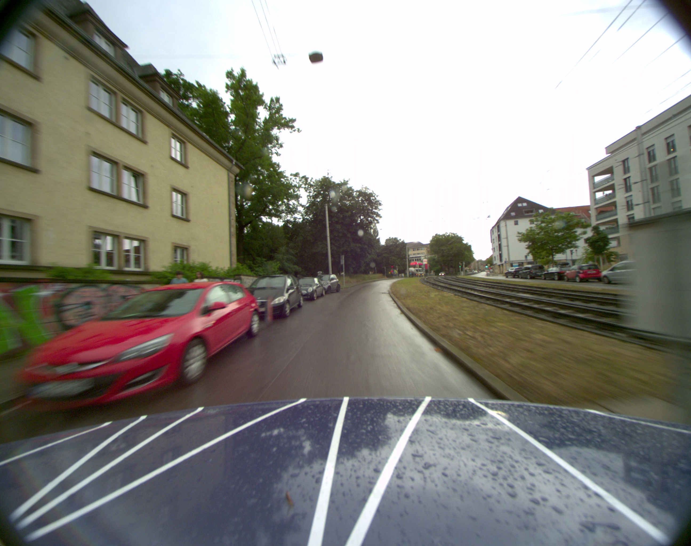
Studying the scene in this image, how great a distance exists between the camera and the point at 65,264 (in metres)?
10.4

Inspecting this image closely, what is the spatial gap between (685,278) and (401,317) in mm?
7229

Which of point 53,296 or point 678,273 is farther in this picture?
point 53,296

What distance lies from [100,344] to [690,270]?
590 centimetres

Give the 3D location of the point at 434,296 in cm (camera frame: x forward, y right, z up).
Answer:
(1284, 463, -110)

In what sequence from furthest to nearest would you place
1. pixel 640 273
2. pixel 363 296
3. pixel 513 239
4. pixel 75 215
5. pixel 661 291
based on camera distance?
pixel 513 239 → pixel 363 296 → pixel 75 215 → pixel 640 273 → pixel 661 291

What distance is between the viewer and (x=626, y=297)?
84.5 inches

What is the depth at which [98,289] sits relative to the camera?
634 centimetres

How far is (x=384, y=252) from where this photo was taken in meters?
79.2

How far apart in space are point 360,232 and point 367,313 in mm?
30330

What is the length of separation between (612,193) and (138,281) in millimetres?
66715

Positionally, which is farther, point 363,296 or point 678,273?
point 363,296

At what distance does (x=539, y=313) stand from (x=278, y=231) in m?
49.3

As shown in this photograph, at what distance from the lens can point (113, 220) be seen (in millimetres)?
12325

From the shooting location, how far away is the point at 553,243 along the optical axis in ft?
97.5

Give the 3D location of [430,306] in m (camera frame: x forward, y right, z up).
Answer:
(9.52, 3.29, -1.22)

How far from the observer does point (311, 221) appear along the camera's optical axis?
127ft

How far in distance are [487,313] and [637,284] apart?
6069 millimetres

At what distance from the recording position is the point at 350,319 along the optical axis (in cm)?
887

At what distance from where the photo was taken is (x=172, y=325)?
12.2 ft

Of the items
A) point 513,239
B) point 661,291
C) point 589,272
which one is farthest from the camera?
point 513,239

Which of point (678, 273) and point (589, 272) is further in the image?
point (589, 272)

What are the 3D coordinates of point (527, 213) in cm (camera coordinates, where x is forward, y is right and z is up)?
(7455, 5537, 1918)
